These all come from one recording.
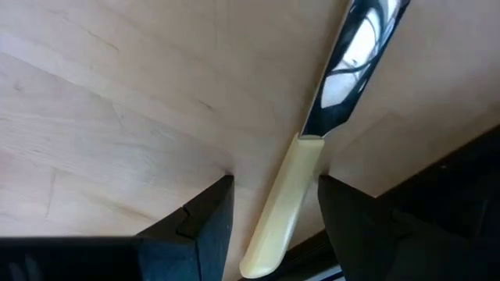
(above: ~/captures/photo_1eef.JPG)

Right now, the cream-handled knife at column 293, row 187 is 1 cm from the gripper tips.
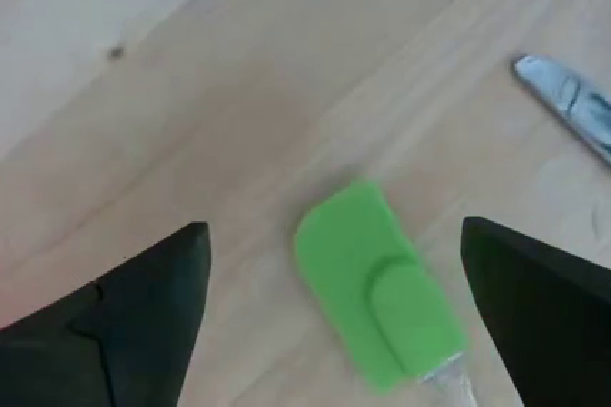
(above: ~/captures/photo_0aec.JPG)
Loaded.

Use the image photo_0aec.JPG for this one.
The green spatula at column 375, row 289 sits 3 cm from the gripper's fingertips.
